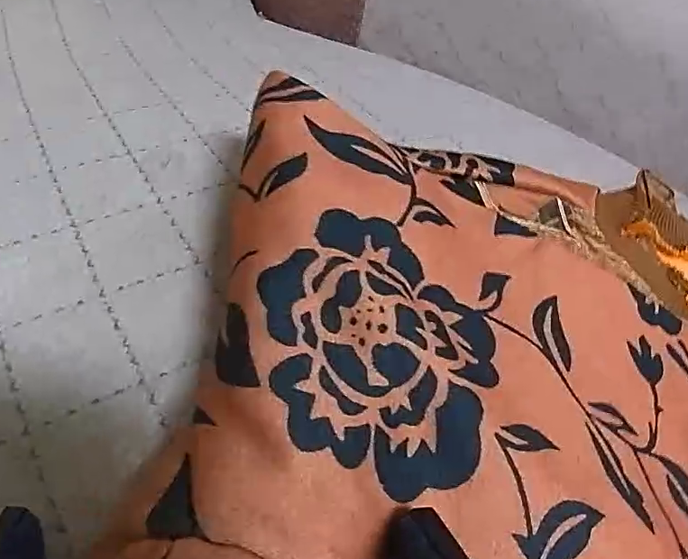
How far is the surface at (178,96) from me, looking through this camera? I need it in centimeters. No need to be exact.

24

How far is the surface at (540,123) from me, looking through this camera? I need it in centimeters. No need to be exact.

38

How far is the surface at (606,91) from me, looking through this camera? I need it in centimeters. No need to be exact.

39

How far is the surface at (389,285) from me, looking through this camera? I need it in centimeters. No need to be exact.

14

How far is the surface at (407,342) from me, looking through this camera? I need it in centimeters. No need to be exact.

13

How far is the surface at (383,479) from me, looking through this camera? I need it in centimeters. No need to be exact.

11

